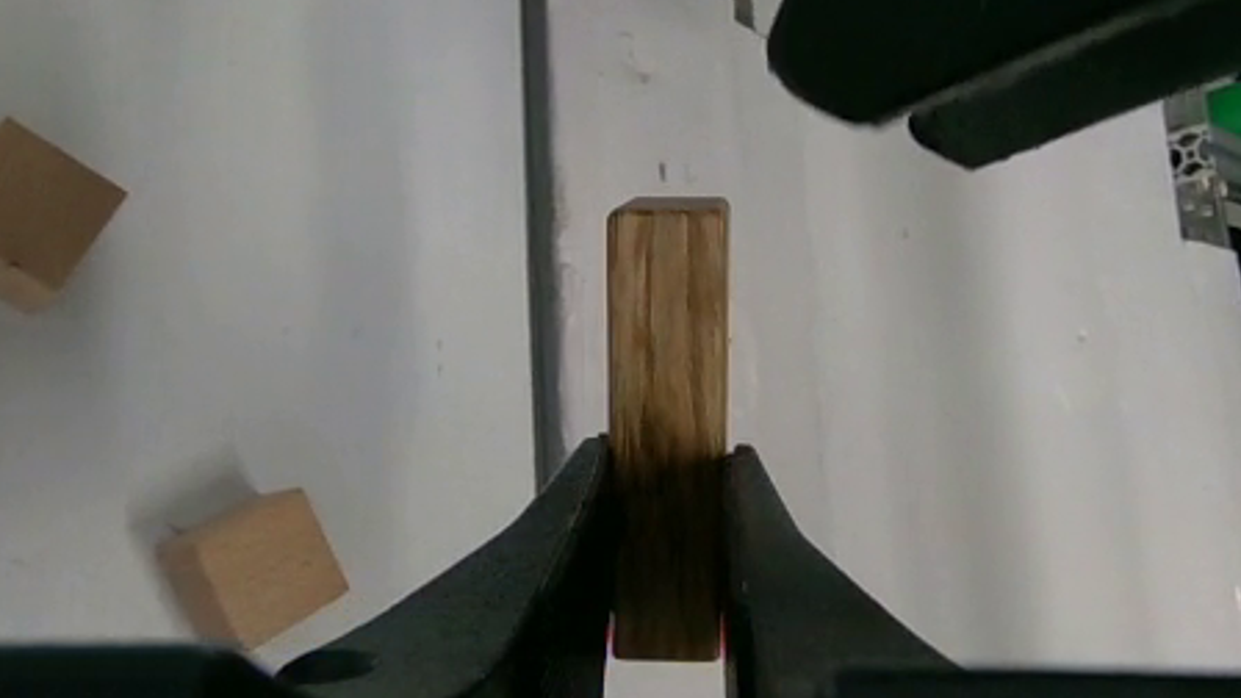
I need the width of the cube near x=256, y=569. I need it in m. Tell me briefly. It's about 0.040 meters across.
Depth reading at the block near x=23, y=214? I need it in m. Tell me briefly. Maybe 0.240 meters.
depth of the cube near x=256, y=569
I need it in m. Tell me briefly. Roughly 0.260 meters.
